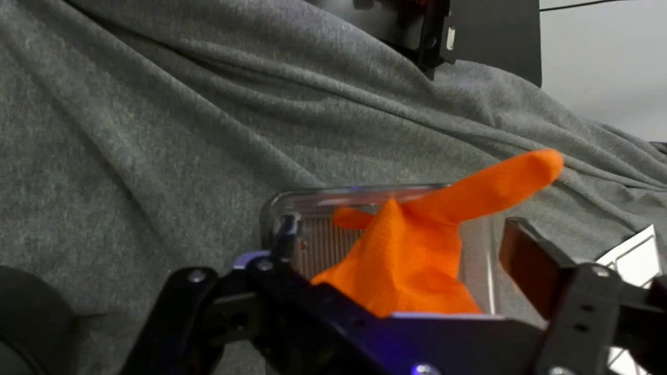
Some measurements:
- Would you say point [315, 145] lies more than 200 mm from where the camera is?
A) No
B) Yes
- B
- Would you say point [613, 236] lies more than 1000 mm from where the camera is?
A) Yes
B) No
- B
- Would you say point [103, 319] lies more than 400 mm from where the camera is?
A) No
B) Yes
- A
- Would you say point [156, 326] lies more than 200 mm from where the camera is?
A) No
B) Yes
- A
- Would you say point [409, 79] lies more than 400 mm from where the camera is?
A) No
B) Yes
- A
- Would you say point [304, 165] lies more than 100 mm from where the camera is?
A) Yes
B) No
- A
